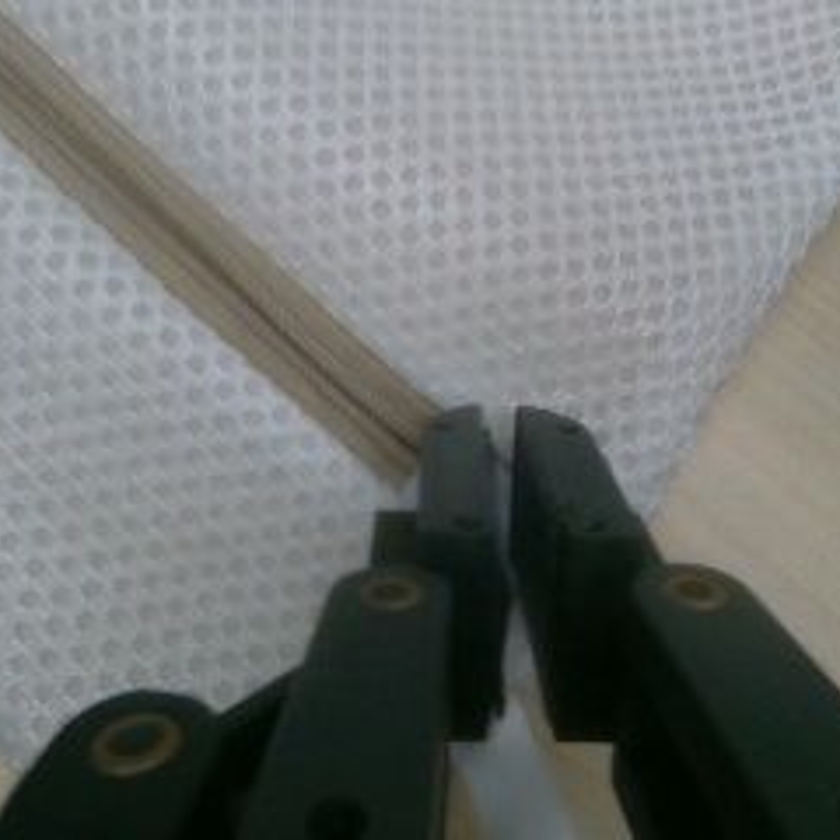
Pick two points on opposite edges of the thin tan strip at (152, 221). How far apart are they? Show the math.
Physical size ≈ 1.2 cm
Edge pixels: (127, 250), (188, 182)
Apparent size = √((188 - 127)² + (250 - 182)²) = 91 px
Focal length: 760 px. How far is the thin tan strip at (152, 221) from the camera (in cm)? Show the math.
Depth = focal length · physical size / apparent size = 760 · 1.2 / 91 = 10.0 cm
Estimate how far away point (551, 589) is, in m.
0.074
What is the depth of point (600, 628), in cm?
7.1
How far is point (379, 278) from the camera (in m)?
0.099
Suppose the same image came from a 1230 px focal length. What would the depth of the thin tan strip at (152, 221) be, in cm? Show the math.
Depth = focal length · physical size / apparent size = 1230 · 1.2 / 91 = 16.2 cm
